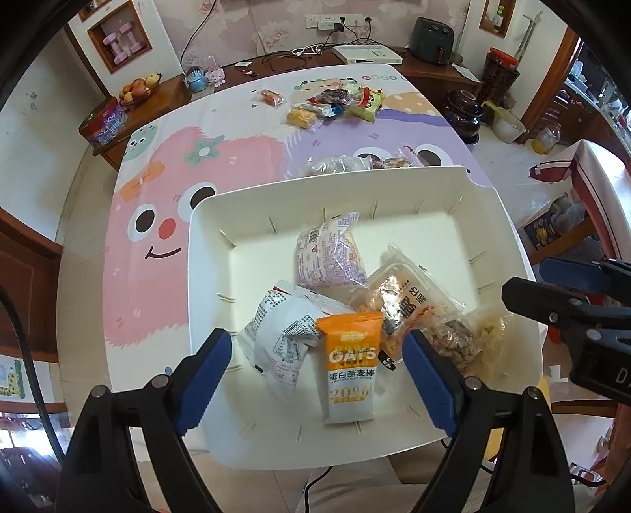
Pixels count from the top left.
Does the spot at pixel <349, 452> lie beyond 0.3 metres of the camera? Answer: no
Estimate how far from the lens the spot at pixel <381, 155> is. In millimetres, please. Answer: 318 millimetres
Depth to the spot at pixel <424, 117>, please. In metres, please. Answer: 0.345 metres
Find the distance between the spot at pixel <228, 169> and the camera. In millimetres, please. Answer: 327 millimetres
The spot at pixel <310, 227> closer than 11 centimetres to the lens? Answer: no
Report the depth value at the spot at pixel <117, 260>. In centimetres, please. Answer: 29.7 centimetres
